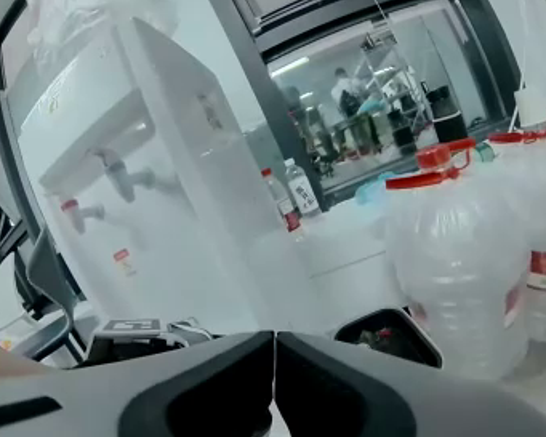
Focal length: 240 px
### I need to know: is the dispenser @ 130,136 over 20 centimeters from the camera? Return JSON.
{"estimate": true}

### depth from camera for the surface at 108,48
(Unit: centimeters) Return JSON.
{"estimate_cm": 22.2}

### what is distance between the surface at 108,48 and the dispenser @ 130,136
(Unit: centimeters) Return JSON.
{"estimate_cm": 11.4}

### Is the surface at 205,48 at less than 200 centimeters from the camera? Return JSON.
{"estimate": true}

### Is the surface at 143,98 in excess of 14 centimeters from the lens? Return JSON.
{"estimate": true}

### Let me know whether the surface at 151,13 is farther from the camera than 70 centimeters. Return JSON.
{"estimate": false}

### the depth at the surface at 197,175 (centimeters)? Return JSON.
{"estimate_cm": 25.0}

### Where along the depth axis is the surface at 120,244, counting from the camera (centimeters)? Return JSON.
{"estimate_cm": 32.5}

